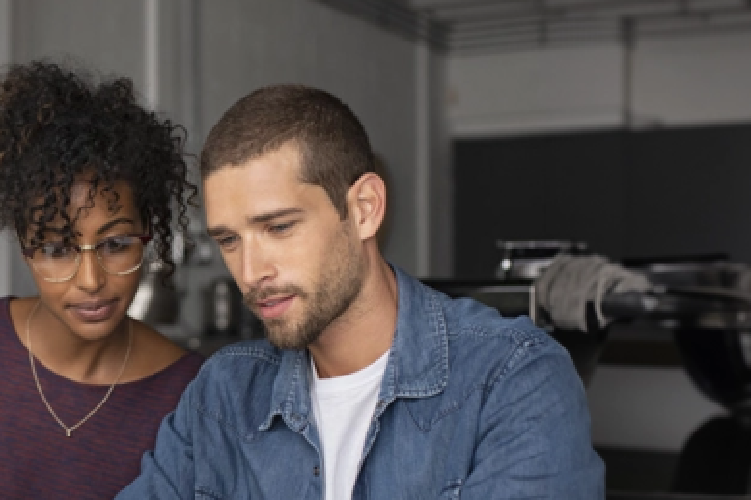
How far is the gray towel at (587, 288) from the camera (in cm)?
202.7
